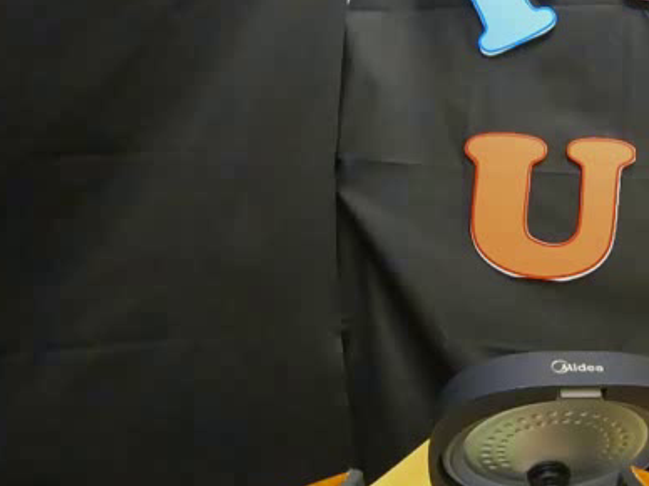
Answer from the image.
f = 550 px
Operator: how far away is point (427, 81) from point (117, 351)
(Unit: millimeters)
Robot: 784 mm
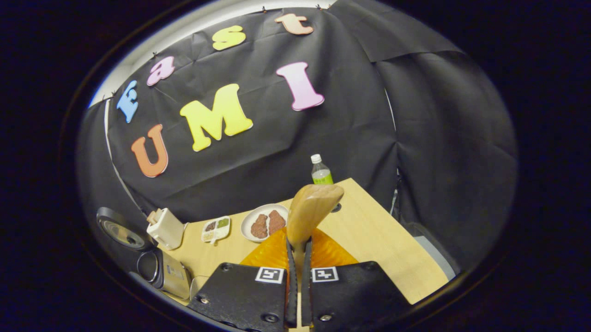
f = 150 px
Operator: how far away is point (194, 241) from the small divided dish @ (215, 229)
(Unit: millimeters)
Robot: 150 mm
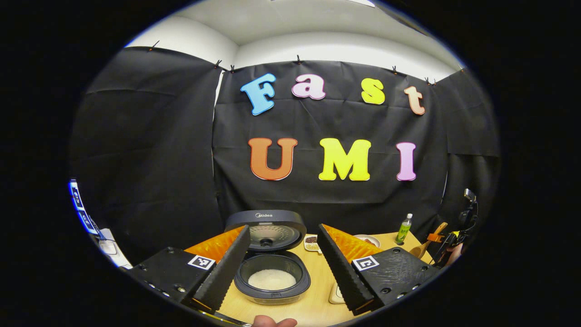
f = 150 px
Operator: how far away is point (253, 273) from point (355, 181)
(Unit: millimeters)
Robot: 769 mm
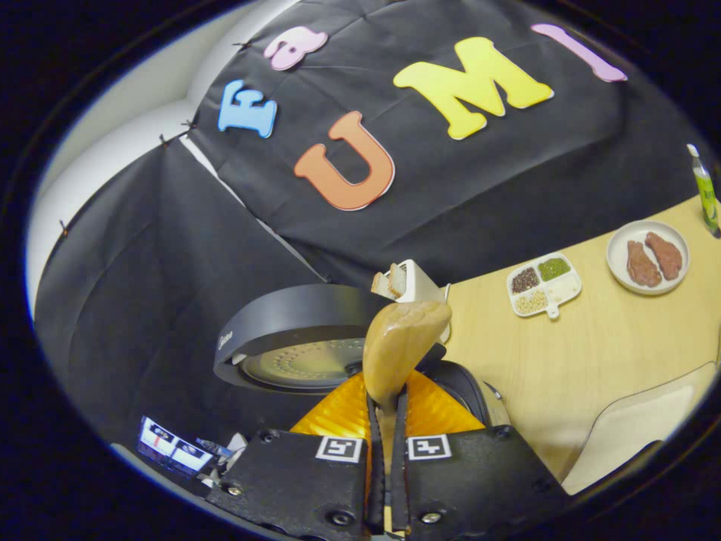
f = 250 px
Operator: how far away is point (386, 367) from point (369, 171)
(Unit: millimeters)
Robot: 675 mm
